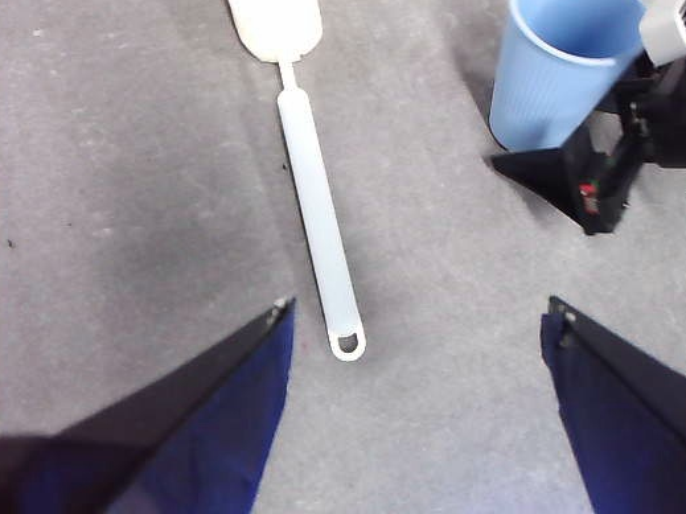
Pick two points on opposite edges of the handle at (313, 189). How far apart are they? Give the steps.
Real size ≈ 16.7 cm
Edges: (290, 86), (351, 359)
Size in pixels = √((351 − 290)² + (359 − 86)²) = 280 px
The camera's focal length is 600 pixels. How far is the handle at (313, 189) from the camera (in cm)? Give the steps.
Depth = focal length × real size / size in pixels = 600 × 16.7 / 280 = 35.8 cm
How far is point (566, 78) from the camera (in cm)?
33.4
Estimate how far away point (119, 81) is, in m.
0.366
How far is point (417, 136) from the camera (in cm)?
41.1
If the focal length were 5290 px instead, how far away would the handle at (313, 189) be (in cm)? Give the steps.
Depth = focal length × real size / size in pixels = 5290 × 16.7 / 280 = 315.5 cm
